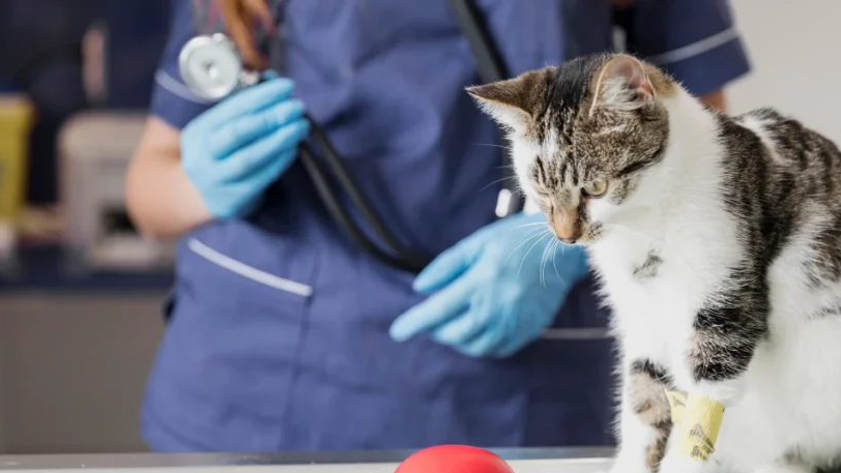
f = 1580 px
Measure the scrub pocket at (232, 341) to point (702, 40), straight line. Roughly is fine. Don't use digits.
Answer:
forty-eight centimetres
If I'm looking through this camera, how far away is the cat at (709, 279)? Roughly is fine. Don't use digits.
Answer:
ninety-five centimetres
For this image, is the stethoscope chest piece less than 52 centimetres away from the camera? (Y/N)
Answer:
N
distance camera the scrub pocket at (232, 341)
Roughly is fine. Don't use digits.
Answer:
one hundred thirty-four centimetres
depth of point (702, 40)
Roughly is fine. Don't use digits.
Answer:
one hundred thirty-five centimetres
Please tell me whether the blue latex glove at (494, 289) or point (650, 127) is farther from the camera.
Answer:
the blue latex glove at (494, 289)
Distance between the cat at (709, 279) and point (650, 127) please
Roughly is fine. Don't use digits.
Answer:
ten centimetres
How far is it from the stethoscope chest piece at (212, 66) over to point (153, 169)? Roughly is fine. Don't use digits.
Answer:
twenty-five centimetres
